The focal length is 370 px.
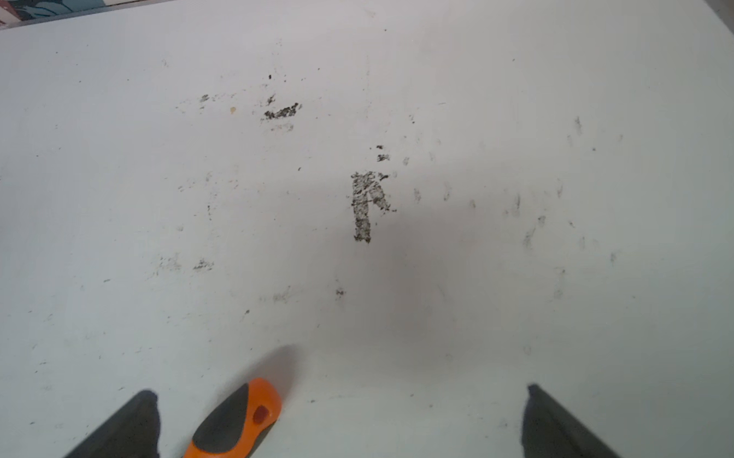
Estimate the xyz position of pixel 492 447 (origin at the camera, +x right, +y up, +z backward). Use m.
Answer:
(0.057, -0.095, -0.184)

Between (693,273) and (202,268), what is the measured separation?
0.896 feet

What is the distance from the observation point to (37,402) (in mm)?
189

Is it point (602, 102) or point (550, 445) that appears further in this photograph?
point (602, 102)

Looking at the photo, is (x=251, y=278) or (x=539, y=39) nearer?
(x=251, y=278)

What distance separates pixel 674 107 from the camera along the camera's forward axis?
0.25m

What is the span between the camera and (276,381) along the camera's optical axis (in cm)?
19.5

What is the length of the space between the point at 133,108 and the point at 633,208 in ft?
1.13

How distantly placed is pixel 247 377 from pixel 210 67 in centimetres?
21.8

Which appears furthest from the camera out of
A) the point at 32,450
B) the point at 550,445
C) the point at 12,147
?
the point at 12,147

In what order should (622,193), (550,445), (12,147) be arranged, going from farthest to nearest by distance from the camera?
(12,147) → (622,193) → (550,445)

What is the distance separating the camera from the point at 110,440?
7.5 cm

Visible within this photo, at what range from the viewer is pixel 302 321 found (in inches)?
8.07

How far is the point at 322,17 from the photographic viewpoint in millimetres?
294

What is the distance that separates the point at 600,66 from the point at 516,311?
0.18m

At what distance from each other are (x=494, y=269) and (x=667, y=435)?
9.8cm

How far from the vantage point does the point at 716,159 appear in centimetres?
23.9

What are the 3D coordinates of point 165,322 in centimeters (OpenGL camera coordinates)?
(-11.4, -4.9, -20.5)

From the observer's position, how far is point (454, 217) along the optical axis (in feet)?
0.74

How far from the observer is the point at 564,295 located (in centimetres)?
20.9

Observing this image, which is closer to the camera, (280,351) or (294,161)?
(280,351)

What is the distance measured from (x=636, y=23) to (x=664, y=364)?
0.763ft

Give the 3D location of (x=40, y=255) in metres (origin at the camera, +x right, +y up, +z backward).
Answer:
(-0.206, -0.016, -0.220)
